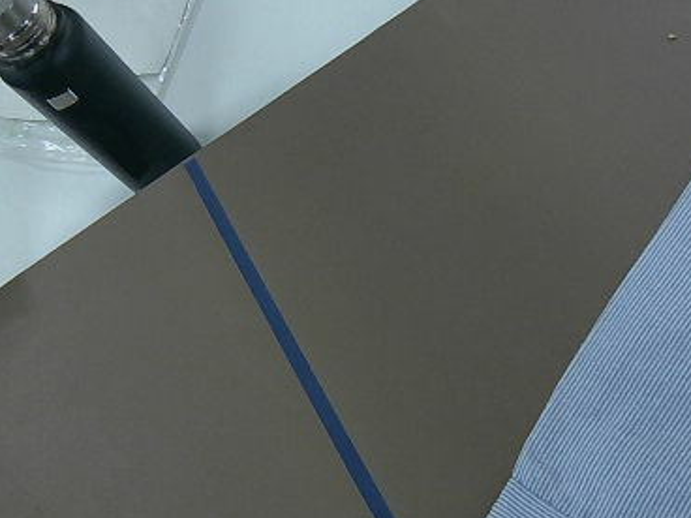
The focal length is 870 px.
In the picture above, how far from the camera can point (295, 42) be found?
0.803 m

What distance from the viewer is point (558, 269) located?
0.511 meters

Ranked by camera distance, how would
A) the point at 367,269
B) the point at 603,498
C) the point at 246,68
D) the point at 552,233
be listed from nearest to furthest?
the point at 603,498
the point at 552,233
the point at 367,269
the point at 246,68

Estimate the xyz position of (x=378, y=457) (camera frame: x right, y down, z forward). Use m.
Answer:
(0.019, 0.115, 0.503)

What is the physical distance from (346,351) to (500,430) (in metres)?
0.109

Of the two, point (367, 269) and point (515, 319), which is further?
point (367, 269)

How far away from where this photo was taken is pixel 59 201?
2.683 ft

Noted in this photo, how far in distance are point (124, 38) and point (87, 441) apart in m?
0.447

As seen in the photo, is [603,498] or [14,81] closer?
[603,498]

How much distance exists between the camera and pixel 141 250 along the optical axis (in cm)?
62.5

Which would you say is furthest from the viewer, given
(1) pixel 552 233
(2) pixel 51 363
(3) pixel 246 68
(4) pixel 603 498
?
(3) pixel 246 68

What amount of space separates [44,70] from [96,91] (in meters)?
0.040

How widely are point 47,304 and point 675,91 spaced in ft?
1.466

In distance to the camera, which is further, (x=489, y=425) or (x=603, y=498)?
(x=489, y=425)

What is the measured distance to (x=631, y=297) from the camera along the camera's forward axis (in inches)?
19.21

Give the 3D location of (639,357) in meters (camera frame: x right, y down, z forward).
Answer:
(0.163, 0.055, 0.472)

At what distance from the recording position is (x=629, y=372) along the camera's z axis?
0.470 m

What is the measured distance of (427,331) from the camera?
525 millimetres

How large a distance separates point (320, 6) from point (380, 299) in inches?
14.63

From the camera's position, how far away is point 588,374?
478 mm

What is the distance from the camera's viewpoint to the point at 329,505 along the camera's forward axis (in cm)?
50.1

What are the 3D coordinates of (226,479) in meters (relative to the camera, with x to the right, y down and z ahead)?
(-0.072, 0.133, 0.531)

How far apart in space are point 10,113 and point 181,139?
0.791 ft
